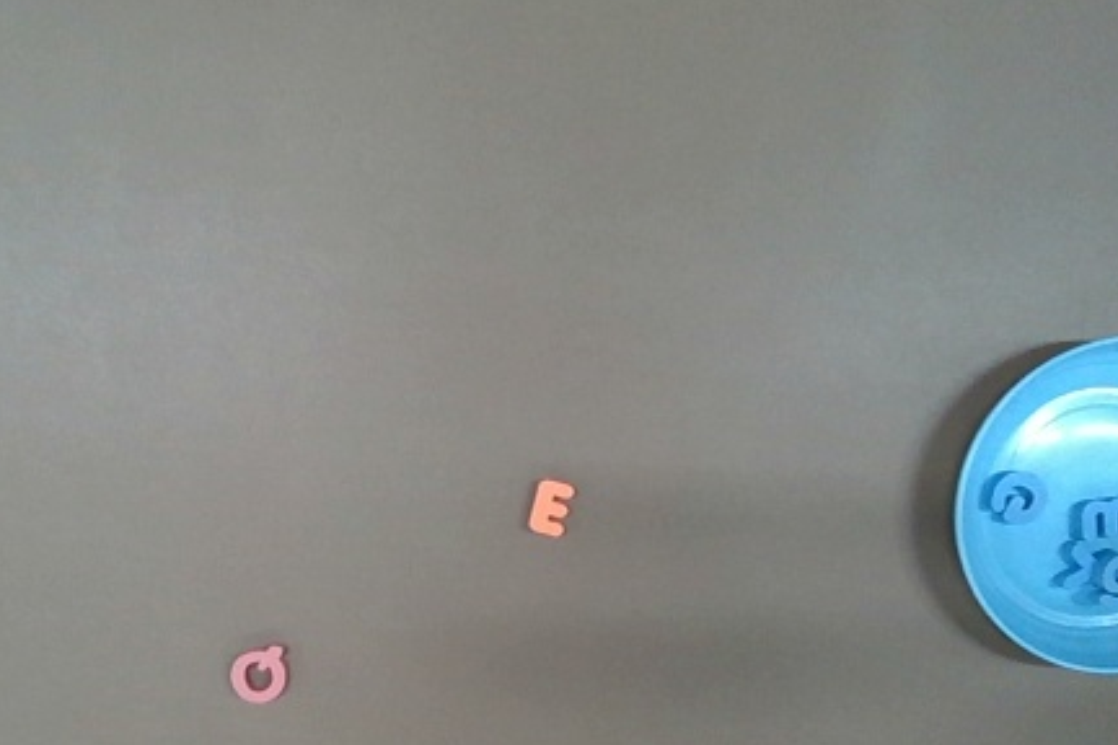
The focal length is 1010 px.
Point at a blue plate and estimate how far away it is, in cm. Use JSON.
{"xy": [1096, 474], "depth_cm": 59.8}
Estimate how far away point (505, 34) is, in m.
0.575
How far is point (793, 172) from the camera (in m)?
0.584
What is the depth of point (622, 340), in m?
0.594
